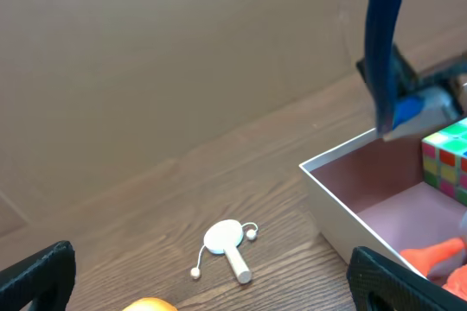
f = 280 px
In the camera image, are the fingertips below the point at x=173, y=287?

No.

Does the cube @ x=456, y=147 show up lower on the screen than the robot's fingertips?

No.

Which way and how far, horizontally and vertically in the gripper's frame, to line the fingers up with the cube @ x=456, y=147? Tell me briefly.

Move 218 millimeters right and 30 millimeters down.

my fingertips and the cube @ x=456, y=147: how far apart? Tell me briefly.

roughly 270 millimeters

